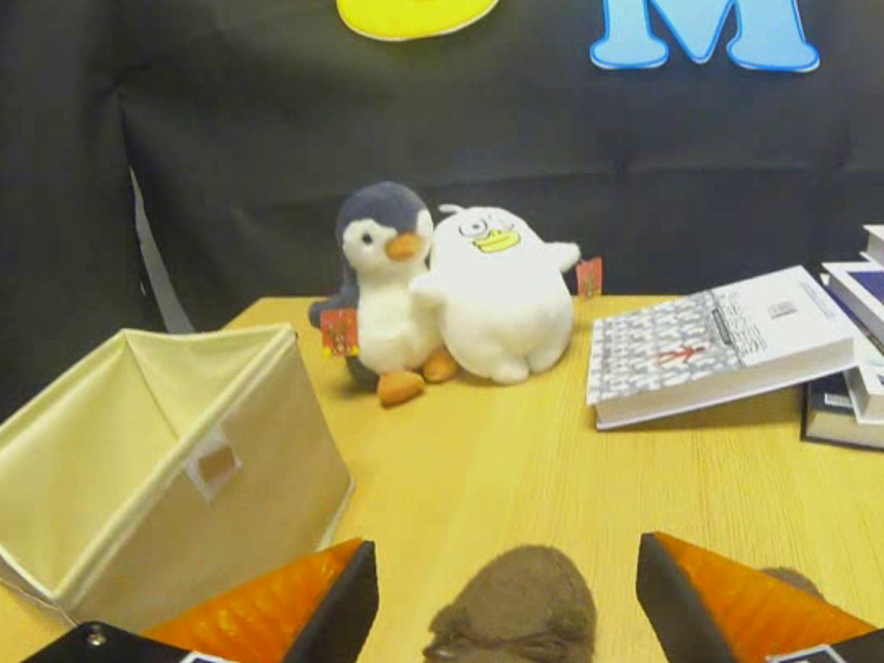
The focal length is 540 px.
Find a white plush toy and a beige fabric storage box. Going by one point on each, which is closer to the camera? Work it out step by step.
White plush toy: pixel (495, 289), depth ≈ 51.4 cm
Beige fabric storage box: pixel (160, 482), depth ≈ 20.9 cm
Compare the depths: 20.9 < 51.4
Closer to the camera: beige fabric storage box
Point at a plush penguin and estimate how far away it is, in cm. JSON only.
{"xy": [386, 224], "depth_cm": 49.5}
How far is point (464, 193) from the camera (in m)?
0.809
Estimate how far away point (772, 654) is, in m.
0.077
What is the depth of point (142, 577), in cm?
18.6
